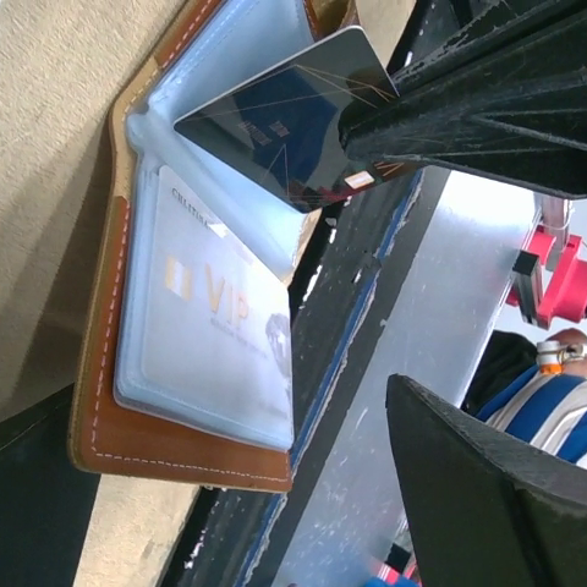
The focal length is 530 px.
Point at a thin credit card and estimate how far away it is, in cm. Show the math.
Location: (265, 127)
Endpoints: (242, 173), (394, 90)
Apparent span = sqrt((394 - 242)^2 + (173 - 90)^2) = 173 px
True span: about 5.2 cm
Distance from the camera = focal length * true span / apparent span = 530 * 5.2 / 173 = 15.9 cm
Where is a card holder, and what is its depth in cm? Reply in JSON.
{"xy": [125, 443], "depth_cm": 10.8}
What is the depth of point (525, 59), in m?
0.125
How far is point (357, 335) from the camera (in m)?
0.305
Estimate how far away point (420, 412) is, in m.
0.111
